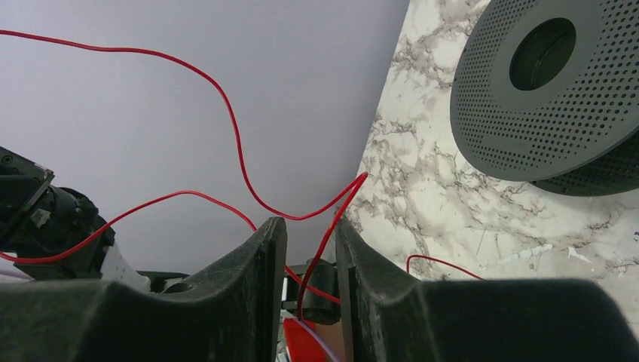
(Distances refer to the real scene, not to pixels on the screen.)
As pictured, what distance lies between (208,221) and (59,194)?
1.479 ft

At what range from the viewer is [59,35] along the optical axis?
0.580 meters

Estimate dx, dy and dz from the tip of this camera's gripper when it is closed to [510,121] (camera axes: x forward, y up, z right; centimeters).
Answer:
(11.4, 6.8, 15.8)

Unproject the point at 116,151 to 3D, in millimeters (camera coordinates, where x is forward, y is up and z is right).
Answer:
(658, 63, -416)

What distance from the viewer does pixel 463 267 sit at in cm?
37.2

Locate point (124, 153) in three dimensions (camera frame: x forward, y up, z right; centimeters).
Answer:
(66.2, 6.0, -40.1)

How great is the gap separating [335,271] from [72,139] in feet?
1.871

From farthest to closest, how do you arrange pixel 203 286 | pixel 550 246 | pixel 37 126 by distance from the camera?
pixel 37 126
pixel 550 246
pixel 203 286

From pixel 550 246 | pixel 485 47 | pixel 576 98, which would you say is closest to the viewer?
pixel 576 98

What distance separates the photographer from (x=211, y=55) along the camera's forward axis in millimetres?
640

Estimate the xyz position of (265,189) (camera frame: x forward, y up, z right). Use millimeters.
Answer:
(746, -15, -127)

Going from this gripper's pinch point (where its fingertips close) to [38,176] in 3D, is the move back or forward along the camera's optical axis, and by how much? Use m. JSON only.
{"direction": "forward", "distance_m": 0.077}

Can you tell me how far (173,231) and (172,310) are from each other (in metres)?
0.762

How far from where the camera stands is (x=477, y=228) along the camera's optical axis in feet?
1.192

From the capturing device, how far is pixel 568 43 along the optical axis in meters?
0.272

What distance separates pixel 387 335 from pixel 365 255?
0.051 meters

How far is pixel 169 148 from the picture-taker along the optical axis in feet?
2.222

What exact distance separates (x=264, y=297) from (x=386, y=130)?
0.573 metres

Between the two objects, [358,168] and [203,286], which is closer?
[203,286]

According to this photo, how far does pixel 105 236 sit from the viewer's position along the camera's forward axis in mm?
389

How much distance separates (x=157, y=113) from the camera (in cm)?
65.2

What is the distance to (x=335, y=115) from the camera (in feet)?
2.375

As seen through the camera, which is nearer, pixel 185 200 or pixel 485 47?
pixel 485 47

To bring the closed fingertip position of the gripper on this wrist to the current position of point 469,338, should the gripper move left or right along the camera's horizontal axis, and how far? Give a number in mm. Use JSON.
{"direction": "right", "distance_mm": 19}

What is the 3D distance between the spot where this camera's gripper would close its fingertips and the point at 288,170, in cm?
59.8

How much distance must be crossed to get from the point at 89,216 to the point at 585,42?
469 millimetres

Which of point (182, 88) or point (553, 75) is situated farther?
point (182, 88)
